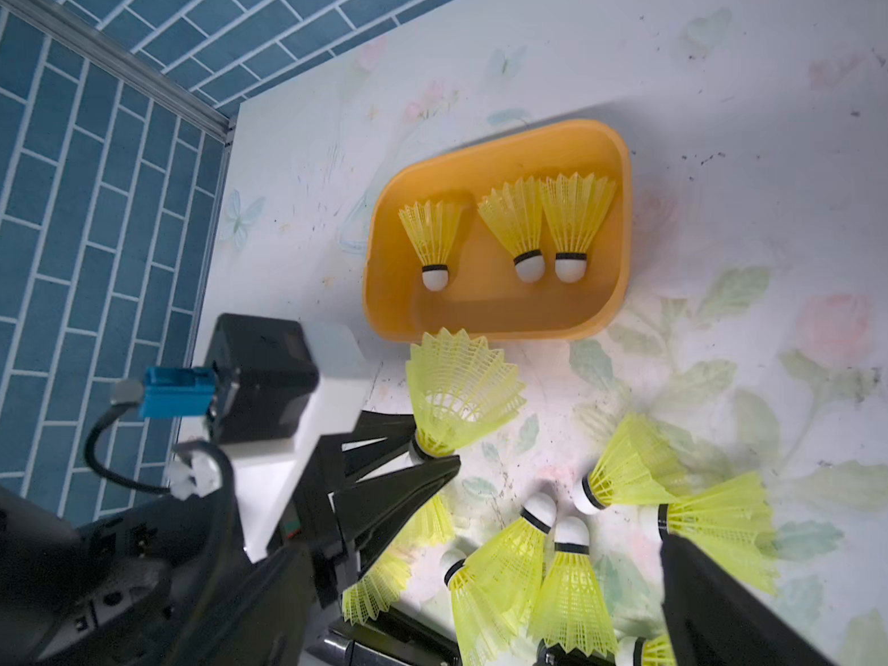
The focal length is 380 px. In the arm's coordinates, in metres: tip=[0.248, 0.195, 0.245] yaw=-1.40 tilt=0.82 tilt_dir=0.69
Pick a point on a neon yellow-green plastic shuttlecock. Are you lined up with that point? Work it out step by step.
Neon yellow-green plastic shuttlecock: at (430, 220)
Going straight down, the gripper lands at: (612, 476)
Error right in the picture: about -0.154 m
Error up in the picture: about 0.218 m
Picture right, in the arm's axes = (cos(yaw), sin(yaw)) = (cos(-1.40), sin(-1.40)) = (0.170, -0.985)
Picture up, in the arm's axes = (-sin(yaw), cos(yaw)) = (0.985, 0.170)
Move = error right * picture right + error up * picture up = -0.154 * (0.170, -0.985) + 0.218 * (0.985, 0.170) = (0.189, 0.189) m
Target = tip + move = (0.248, 0.195) + (0.189, 0.189) = (0.437, 0.384) m
Distance to move = sqrt(0.189^2 + 0.189^2) = 0.267 m
Lined up (within 0.02 m)? 0.267 >= 0.02, so no
